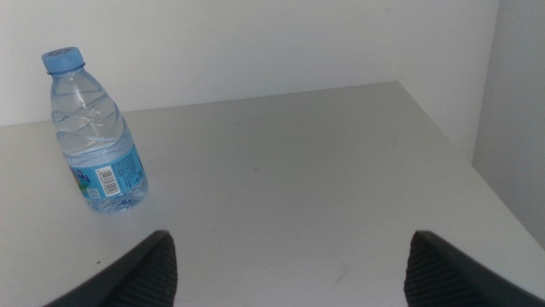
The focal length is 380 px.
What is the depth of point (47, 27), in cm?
55.9
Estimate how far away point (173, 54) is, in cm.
58.5
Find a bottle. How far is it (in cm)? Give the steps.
Pixel: (94, 132)
Opposite edges: (57, 50), (125, 209)
Size in the image = √((125 − 57)² + (209 − 50)²) = 173 px
Real size ≈ 16.4 cm
Depth = focal length × real size / size in the image = 380 × 16.4 / 173 = 36.0 cm
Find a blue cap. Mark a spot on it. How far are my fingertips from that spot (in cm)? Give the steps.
Where the fingertips would meet: pixel (294, 256), depth ≈ 11.9 cm
Blue cap: pixel (63, 60), depth ≈ 33.2 cm
Forward = object depth − fingertip depth = 33.2 − 11.9 = 21.3 cm
Right of the fingertips ≈ -18.6 cm
Down from the fingertips ≈ -11.1 cm
Straight-line distance = √(forward² + right² + down²) = √(21.3² + (-18.6)² + (-11.1)²) = 30.4 cm
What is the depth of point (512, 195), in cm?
61.3
